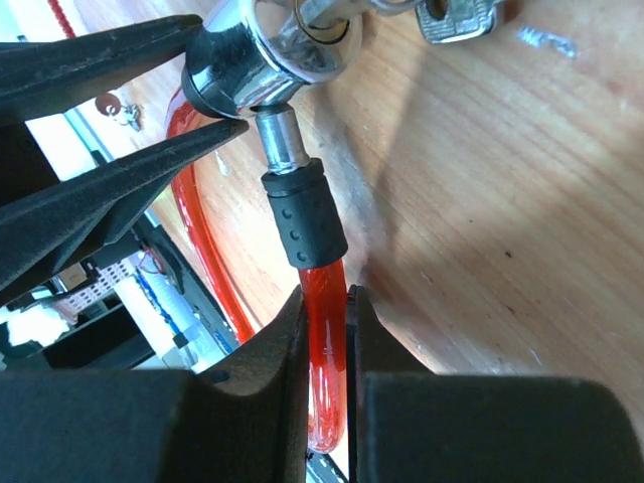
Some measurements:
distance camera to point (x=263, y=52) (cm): 8.3
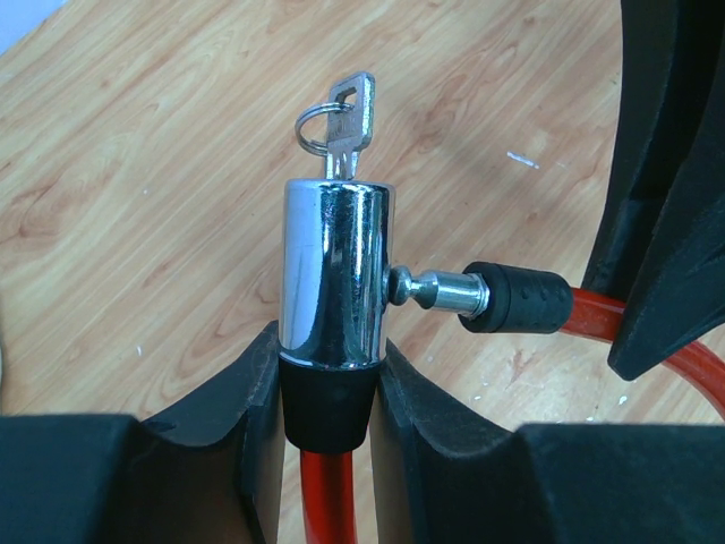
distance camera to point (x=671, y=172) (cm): 12.6
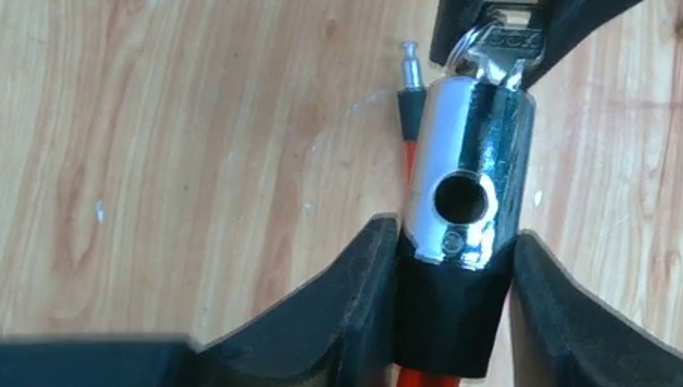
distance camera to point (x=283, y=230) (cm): 33.5
